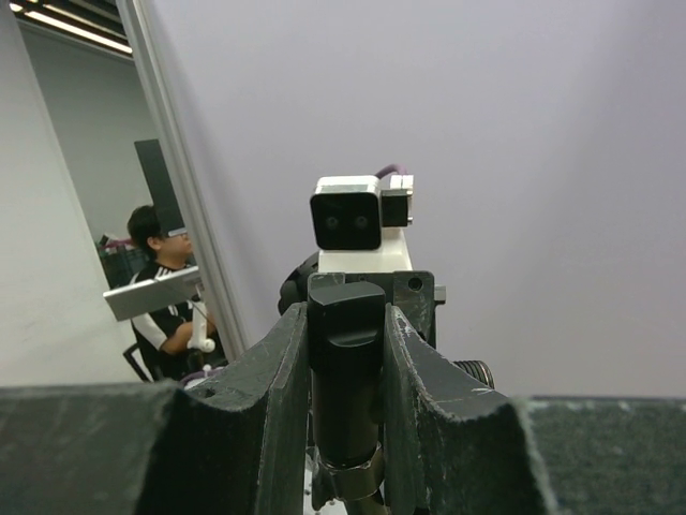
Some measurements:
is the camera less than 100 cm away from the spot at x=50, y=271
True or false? False.
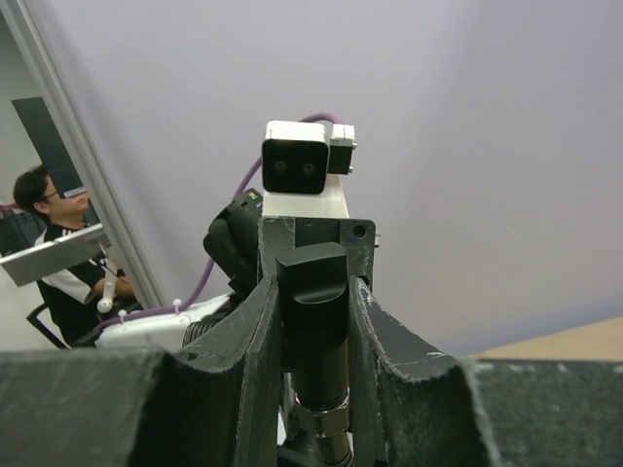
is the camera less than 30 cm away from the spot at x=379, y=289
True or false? False.
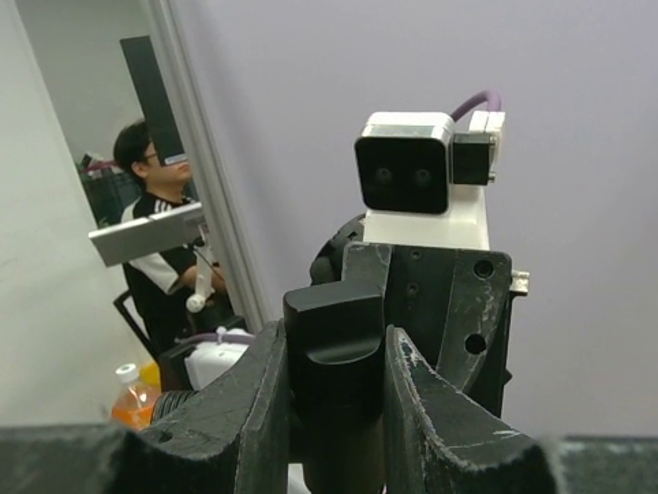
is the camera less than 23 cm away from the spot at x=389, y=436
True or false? True.
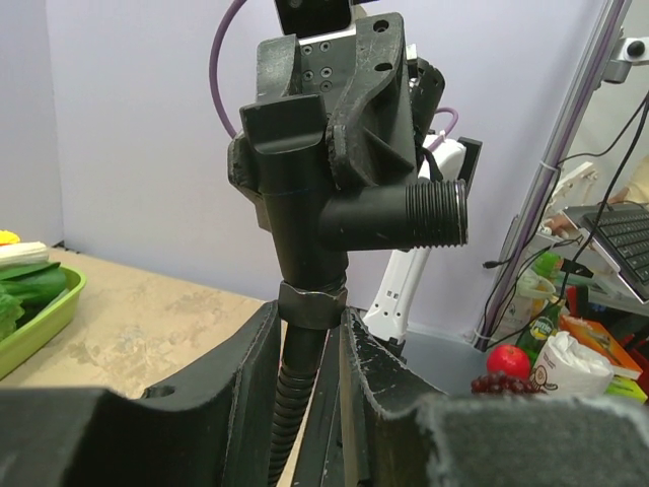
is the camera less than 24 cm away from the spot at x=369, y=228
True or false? True.
